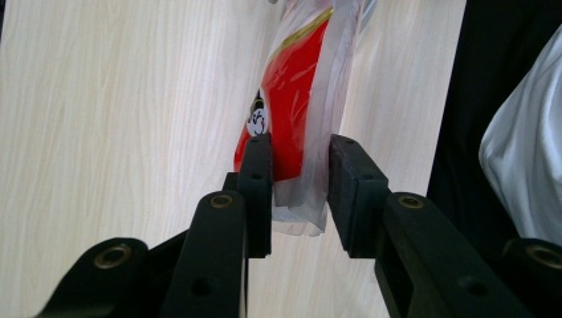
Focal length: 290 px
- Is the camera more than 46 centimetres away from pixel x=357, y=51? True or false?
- false
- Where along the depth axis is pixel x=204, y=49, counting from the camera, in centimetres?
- 36.0 centimetres
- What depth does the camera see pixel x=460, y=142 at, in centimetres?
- 39.7 centimetres
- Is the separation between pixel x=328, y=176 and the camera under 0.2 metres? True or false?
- true
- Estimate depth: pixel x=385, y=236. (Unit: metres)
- 0.080 metres
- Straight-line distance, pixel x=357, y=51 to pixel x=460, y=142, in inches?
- 7.9 inches
